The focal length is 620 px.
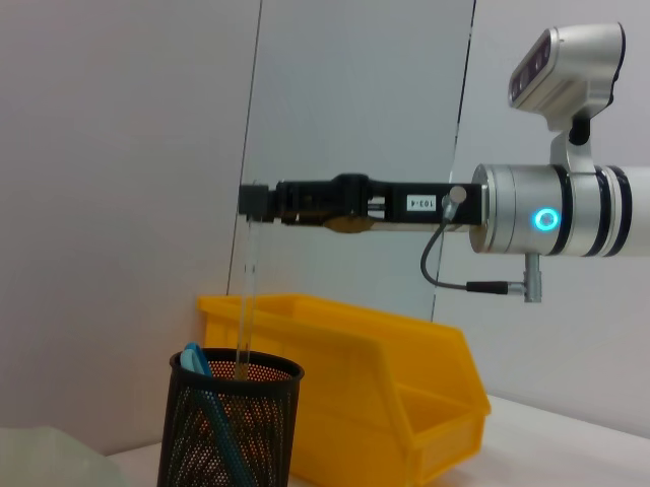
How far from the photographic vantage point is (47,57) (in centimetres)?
40.4

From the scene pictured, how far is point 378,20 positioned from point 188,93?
292 millimetres

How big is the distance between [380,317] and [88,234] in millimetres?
266

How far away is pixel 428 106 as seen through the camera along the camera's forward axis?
0.813 metres

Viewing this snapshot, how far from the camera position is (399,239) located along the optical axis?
0.804 metres

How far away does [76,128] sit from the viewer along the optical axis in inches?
16.82

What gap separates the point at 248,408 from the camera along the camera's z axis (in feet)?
1.120

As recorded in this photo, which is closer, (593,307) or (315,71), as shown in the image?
(315,71)

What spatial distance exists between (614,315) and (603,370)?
0.070 metres

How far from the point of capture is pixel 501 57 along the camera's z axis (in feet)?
2.803

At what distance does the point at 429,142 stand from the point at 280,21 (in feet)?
1.052

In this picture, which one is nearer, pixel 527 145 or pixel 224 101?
pixel 224 101

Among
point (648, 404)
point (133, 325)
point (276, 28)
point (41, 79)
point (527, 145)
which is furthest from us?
point (527, 145)

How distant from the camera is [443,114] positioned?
84.9cm

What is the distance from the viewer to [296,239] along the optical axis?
0.634 m

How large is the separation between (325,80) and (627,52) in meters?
0.401

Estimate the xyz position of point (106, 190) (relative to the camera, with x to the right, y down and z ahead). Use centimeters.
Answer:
(-15.4, -4.1, 45.1)

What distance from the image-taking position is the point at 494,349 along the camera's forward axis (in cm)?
84.3

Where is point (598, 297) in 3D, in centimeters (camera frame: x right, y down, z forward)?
(34.5, 6.4, 77.0)

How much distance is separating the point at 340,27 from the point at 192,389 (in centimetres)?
44.0

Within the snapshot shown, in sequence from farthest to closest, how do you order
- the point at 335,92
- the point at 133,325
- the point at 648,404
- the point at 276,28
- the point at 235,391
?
the point at 648,404 > the point at 335,92 > the point at 276,28 > the point at 133,325 > the point at 235,391

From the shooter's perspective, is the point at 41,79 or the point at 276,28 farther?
the point at 276,28

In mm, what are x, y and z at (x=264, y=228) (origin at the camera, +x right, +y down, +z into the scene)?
(-52, -17, 594)
